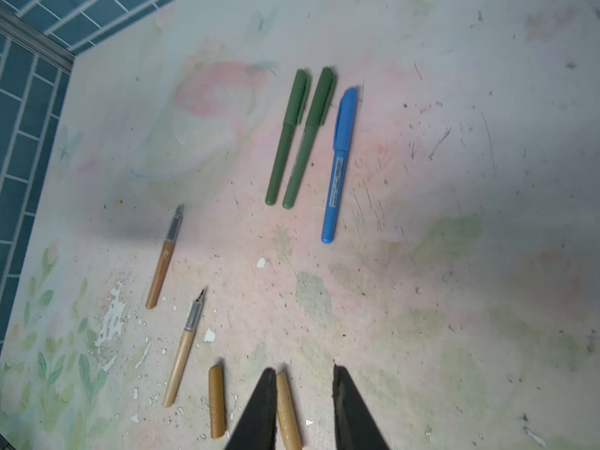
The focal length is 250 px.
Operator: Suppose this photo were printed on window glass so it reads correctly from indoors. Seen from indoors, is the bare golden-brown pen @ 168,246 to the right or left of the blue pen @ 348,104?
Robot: Left.
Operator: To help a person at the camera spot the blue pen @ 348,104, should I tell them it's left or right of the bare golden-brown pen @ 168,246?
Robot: Right.
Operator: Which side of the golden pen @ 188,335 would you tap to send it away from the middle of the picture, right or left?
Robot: Right.
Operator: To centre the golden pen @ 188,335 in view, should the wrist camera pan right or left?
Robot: Left.
